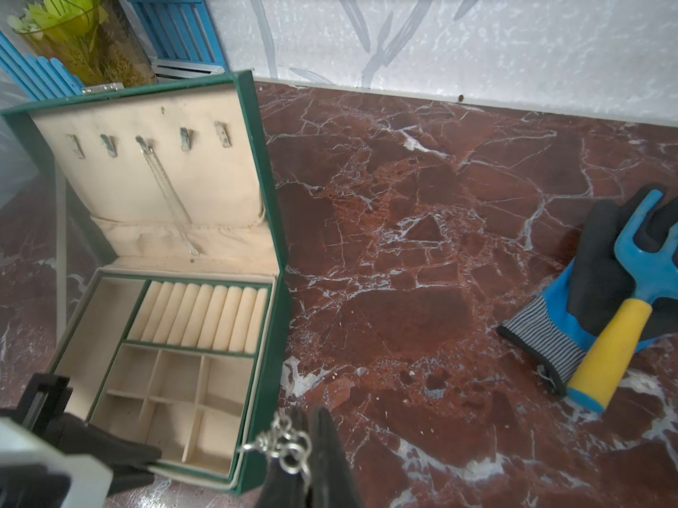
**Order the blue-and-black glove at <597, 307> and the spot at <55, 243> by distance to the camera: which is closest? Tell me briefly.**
I'd say the blue-and-black glove at <597, 307>.

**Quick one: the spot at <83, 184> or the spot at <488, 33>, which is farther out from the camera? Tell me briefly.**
The spot at <488, 33> is the farther one.

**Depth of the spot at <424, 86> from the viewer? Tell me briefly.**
The depth is 51.9 centimetres.

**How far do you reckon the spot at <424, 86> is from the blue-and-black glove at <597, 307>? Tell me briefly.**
My estimate is 39.9 centimetres.

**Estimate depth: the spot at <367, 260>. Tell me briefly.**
Looks like 35.8 centimetres.

